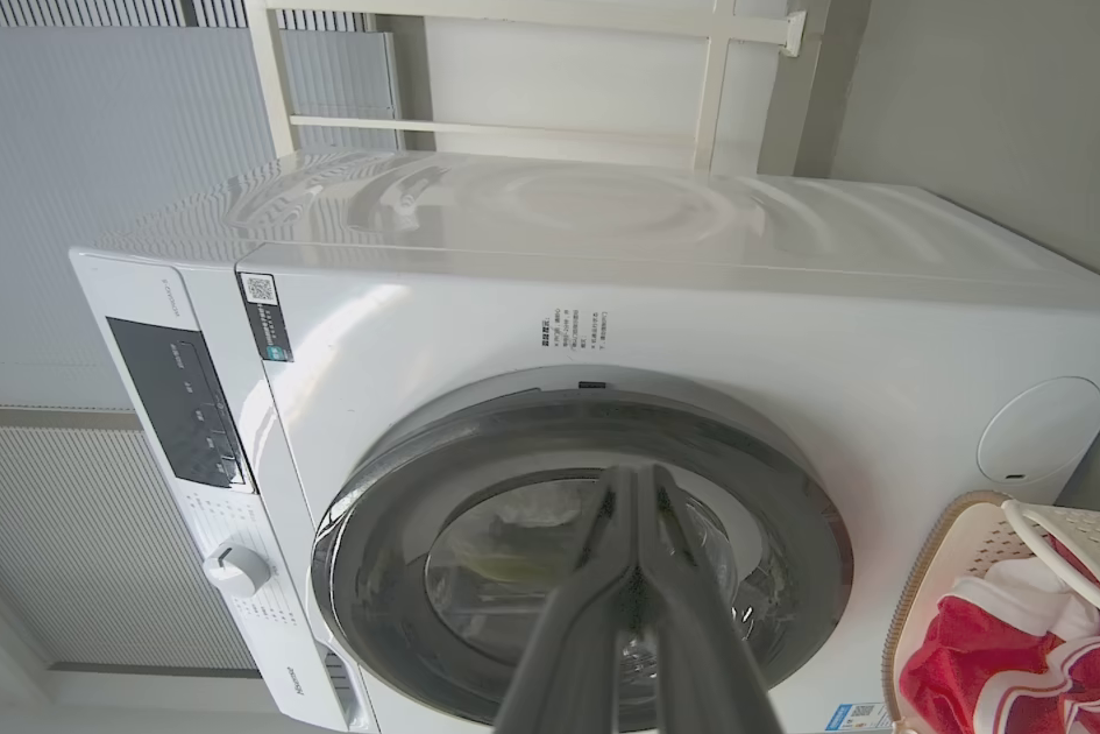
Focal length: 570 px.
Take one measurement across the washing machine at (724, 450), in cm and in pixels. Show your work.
Real size ≈ 75.3 cm
Edges: (149, 439), (1080, 457)
Apparent size = √((1080 − 149)² + (457 − 439)²) = 931 px
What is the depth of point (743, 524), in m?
0.47
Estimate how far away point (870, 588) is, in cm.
54.1
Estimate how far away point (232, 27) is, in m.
0.90
